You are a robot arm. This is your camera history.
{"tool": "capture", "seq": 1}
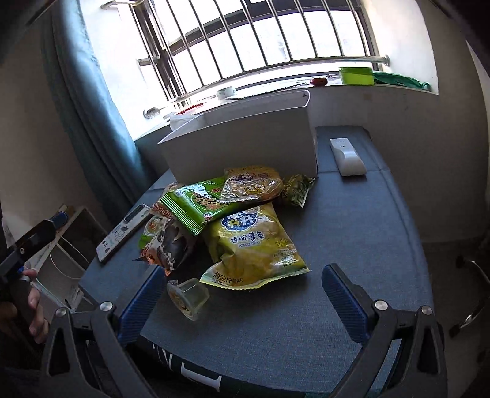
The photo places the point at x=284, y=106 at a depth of 389 millimetres.
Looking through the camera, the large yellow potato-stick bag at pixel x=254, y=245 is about 180 millimetres away.
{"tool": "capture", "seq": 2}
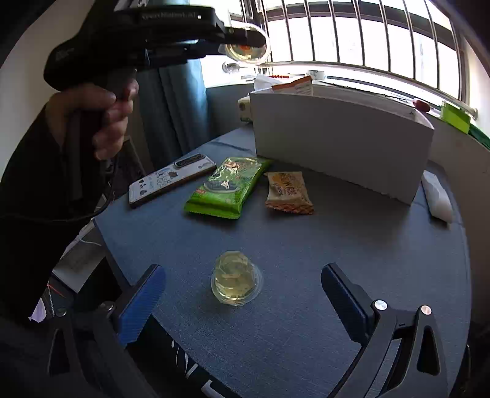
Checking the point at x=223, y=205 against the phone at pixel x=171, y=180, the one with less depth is the point at x=223, y=205.
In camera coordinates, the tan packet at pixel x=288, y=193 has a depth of 222 millimetres.
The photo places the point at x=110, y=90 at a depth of 95 millimetres.
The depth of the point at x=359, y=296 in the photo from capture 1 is 69 millimetres.
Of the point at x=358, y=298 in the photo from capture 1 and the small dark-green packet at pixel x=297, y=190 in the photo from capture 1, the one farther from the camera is the small dark-green packet at pixel x=297, y=190 in the photo from capture 1.
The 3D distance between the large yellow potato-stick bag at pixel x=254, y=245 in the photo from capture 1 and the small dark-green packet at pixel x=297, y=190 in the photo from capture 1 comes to 101 millimetres.
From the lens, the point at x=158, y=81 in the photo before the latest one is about 858 millimetres away.
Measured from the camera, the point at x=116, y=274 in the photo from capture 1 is 263 millimetres away.
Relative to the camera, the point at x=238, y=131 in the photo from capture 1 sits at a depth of 273 millimetres.
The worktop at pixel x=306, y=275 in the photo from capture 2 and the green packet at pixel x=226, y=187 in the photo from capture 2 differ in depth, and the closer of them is the worktop.
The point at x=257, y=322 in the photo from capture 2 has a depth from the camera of 133 millimetres.
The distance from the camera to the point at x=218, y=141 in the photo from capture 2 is 426 millimetres.
